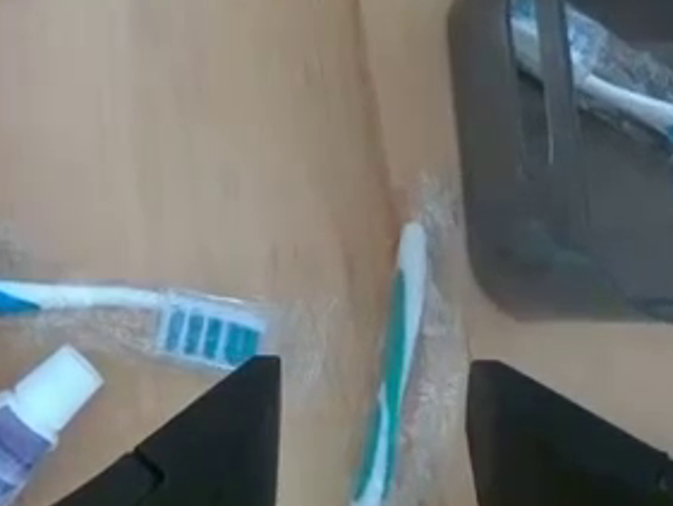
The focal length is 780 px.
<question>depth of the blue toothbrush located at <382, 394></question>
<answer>0.242 meters</answer>
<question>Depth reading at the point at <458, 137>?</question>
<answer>0.264 meters</answer>
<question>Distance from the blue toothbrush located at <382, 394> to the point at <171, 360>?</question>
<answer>0.065 meters</answer>
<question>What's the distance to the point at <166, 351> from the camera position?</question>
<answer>0.225 meters</answer>
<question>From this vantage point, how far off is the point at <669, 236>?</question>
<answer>0.279 meters</answer>
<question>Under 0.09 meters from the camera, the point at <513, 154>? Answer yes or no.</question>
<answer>No</answer>
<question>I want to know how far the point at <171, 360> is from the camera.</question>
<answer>0.228 meters</answer>
